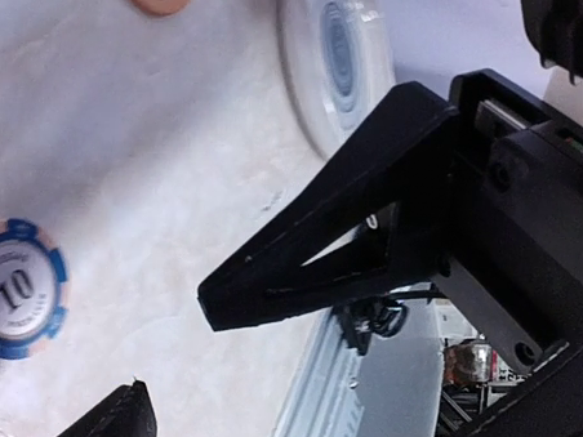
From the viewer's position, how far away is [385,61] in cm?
39.9

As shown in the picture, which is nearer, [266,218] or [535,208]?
[535,208]

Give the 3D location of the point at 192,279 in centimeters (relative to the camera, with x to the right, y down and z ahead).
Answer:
(-4.2, 2.6, 19.1)

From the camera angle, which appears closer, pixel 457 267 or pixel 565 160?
pixel 565 160

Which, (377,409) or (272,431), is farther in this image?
(377,409)

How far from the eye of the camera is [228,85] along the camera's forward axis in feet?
0.709

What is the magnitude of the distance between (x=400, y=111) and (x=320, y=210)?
0.034 metres

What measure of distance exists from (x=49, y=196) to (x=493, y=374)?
2.762ft

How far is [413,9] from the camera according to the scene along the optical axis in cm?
46.3

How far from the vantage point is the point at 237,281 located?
0.336 ft

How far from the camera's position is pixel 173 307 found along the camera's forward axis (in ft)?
0.587

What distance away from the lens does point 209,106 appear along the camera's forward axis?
20.3cm

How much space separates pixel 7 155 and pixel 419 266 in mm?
127

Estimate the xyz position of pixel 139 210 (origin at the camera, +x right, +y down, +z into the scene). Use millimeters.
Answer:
(-56, -2, 163)

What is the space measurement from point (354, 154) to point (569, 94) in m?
0.060

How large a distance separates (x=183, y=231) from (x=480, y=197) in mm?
120

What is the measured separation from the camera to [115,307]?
0.493 feet

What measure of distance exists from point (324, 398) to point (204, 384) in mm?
145

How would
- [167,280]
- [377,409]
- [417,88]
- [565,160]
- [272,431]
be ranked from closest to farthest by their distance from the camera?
[565,160] → [417,88] → [167,280] → [272,431] → [377,409]

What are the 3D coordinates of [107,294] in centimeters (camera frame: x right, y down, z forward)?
(-6.3, 2.7, 14.8)

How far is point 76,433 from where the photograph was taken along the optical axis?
2.91 inches

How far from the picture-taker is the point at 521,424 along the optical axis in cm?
6.2

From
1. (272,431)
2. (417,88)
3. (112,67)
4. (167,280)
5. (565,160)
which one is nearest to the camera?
(565,160)
